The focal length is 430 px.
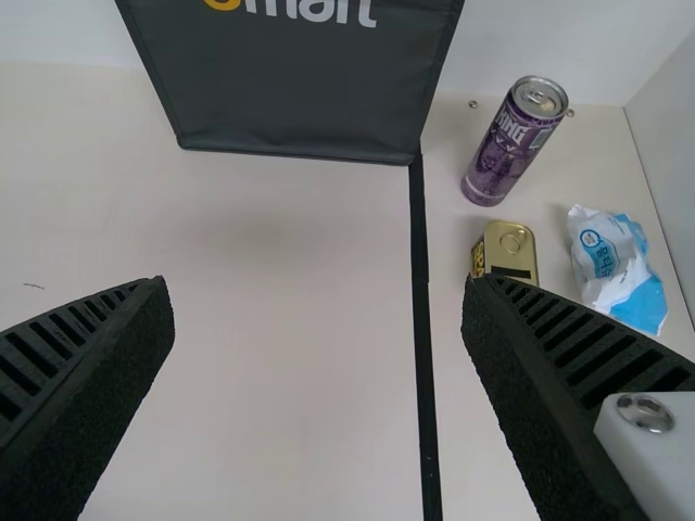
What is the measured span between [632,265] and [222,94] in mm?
456

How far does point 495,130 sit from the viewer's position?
431 mm

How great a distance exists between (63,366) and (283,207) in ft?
1.422

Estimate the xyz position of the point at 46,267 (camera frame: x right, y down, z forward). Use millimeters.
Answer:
(-321, 8, 448)

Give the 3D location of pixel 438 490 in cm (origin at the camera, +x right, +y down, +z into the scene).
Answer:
(8.2, 21.0, 38.7)

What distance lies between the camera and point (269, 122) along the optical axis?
48.9 centimetres

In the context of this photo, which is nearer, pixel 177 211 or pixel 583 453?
pixel 583 453

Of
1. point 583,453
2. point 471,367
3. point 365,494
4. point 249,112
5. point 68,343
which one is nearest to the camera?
point 583,453

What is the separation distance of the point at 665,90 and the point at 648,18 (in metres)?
0.095

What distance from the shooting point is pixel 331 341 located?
0.438 meters

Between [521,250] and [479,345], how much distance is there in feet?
1.247

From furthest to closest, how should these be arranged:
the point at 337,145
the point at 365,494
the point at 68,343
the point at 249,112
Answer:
1. the point at 337,145
2. the point at 249,112
3. the point at 365,494
4. the point at 68,343

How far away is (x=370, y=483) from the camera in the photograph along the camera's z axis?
38.5cm

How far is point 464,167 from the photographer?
54.8 cm

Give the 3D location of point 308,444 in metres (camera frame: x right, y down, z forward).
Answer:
(-0.037, 0.171, 0.395)

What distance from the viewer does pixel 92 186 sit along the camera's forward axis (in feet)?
1.624

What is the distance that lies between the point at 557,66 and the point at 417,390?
0.466 metres

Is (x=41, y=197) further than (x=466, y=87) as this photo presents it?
No

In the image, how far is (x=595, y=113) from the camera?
23.99 inches

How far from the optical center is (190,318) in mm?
437

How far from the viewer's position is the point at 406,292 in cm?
46.8

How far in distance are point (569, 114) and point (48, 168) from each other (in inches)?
27.07

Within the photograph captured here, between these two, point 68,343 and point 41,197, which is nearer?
point 68,343
